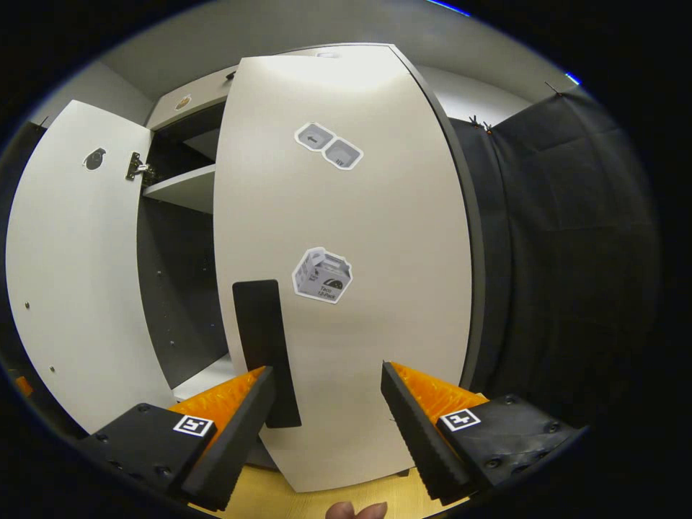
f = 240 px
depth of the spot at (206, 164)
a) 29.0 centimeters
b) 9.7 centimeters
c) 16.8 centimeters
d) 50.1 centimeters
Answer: d)
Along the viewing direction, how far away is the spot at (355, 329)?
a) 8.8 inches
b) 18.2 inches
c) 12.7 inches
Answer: a)
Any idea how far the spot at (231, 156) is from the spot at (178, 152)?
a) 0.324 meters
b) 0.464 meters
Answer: a)
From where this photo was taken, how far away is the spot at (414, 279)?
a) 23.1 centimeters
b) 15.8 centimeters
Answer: a)
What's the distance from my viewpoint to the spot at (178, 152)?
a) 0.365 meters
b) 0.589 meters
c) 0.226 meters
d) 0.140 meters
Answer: a)
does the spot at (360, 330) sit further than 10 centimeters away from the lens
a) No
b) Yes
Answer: b)
